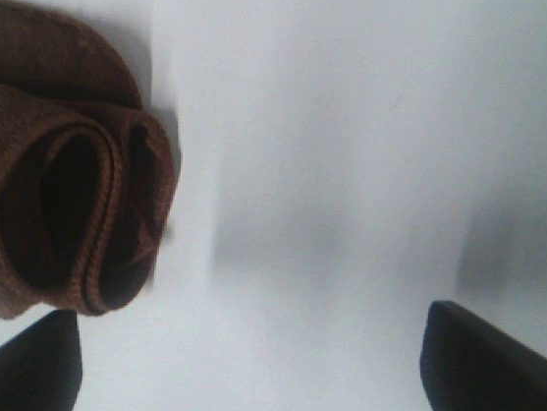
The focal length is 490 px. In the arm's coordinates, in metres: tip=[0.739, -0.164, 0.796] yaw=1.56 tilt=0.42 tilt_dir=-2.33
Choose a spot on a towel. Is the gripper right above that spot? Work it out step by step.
Towel: pixel (54, 177)
Going straight down, the gripper lands at: (286, 297)
Offset right in the image ~ -0.069 m
Offset up in the image ~ 0.039 m
Image right, in the arm's axes = (cos(yaw), sin(yaw)) = (cos(1.56), sin(1.56)) = (0.011, 1.000)
Image up, in the arm's axes = (-sin(yaw), cos(yaw)) = (-1.000, 0.011)
Move = offset right * image right + offset up * image up = -0.069 * (0.011, 1.000) + 0.039 * (-1.000, 0.011) = (-0.040, -0.069) m
New position = tip + move = (0.739, -0.164) + (-0.040, -0.069) = (0.699, -0.233) m
Distance to move = sqrt((-0.040)**2 + (-0.069)**2) = 0.080 m
Lined up (within 0.02 m)? 0.080 >= 0.02, so no
